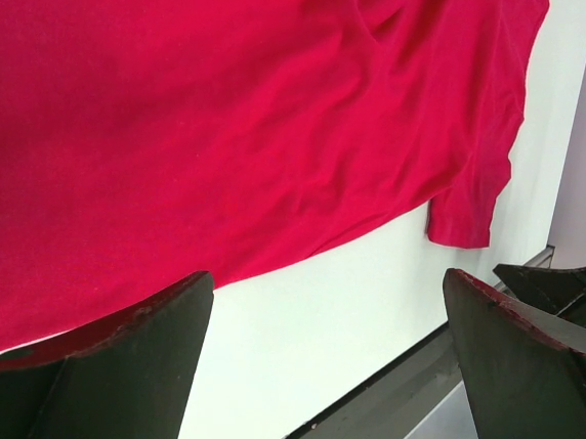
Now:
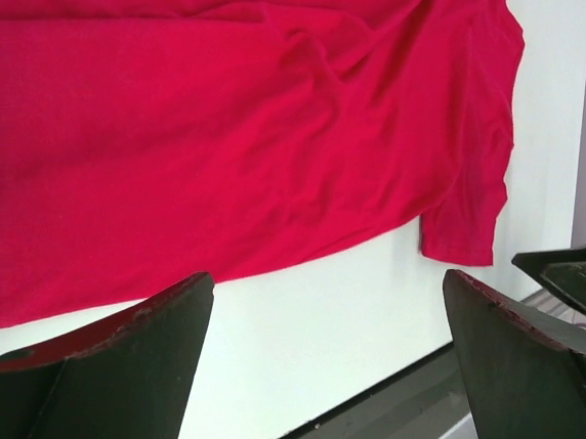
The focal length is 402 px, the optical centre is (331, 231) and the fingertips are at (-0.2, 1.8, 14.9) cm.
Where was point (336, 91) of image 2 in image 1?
[368, 51]
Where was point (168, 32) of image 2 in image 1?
out of view
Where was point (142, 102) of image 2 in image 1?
[131, 54]
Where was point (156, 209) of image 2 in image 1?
[146, 199]
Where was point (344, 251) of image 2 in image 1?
[355, 240]
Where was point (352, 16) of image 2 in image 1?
out of view
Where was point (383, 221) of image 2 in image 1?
[397, 205]
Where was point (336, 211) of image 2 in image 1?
[351, 196]
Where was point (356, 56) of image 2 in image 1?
[391, 7]
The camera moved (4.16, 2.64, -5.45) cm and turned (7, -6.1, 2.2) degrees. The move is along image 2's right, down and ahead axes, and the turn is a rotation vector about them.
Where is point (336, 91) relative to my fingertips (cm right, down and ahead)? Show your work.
Same point in image 1: (368, 51)
Lens distortion: small
Corrected for the turn = (368, 51) rotated by (-7, 6.1, -2.2) degrees = (403, 103)
Shift in x = 403 − 336 = 67 px
Pixels from centre = 403 − 331 = 72 px
Depth = (focal length × move right − pixels from centre × move ahead) / shift = (402 × 4.16 − 72 × (-5.45)) / 67 = (1672.32 − (-392.4)) / 67 = 2064.72 / 67 = 30.8 cm
Right of the camera = (x − centre x) × depth / focal length = (336 − 331) × 30.8 / 402 = 0.4 cm
Down from the camera = (y − centre y) × depth / focal length = (91 − 231) × 30.8 / 402 = -10.7 cm
Offset = (right, down, depth) − fingertips = (0.4, -10.7, 30.8) − (-0.2, 1.8, 14.9) = (0.6, -12.5, 15.9) cm
Is that point where the fingertips would close? no
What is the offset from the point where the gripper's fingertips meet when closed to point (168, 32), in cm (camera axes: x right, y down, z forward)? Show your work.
Same point in image 1: out of view, so can't triangulate
Depth by eye ≈ 23.6 cm
Right of the camera ≈ -9.7 cm
Down from the camera ≈ -11.9 cm
Offset = (right, down, depth) − fingertips = (-9.7, -11.9, 23.6) − (-0.2, 1.8, 14.9) = (-9.5, -13.7, 8.7) cm
Is that point where the fingertips would close? no
